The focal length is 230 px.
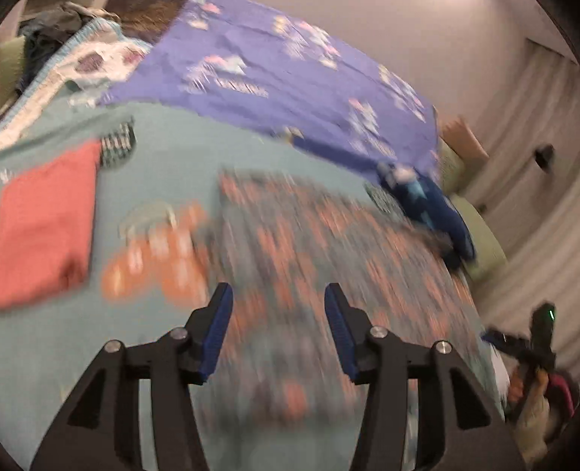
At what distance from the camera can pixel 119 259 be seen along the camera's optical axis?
196 millimetres

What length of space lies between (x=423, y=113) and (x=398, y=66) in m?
0.313

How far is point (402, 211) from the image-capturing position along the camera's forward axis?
1.703 feet

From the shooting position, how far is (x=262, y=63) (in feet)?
2.297

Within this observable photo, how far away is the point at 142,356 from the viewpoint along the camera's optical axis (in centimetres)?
6.0

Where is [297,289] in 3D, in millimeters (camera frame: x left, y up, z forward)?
(-7, -50, 208)

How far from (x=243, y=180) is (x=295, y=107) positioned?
508mm

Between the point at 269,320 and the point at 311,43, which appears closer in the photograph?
the point at 269,320

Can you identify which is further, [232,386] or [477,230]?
[477,230]

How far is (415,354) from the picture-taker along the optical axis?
0.217 ft

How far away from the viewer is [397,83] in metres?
0.982

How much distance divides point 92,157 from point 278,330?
1.207ft

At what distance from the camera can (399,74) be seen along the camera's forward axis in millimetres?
995

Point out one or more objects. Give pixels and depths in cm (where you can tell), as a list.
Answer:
- folded coral-red garment (43, 227)
- small checkered cloth (117, 143): 29.9 cm
- teal blanket (168, 163): 30.1 cm

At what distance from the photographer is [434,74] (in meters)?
0.968

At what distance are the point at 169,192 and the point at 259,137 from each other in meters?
0.219

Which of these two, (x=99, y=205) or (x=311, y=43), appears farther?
(x=311, y=43)

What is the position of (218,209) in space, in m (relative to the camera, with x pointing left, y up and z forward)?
(0.083, 0.030, 0.259)
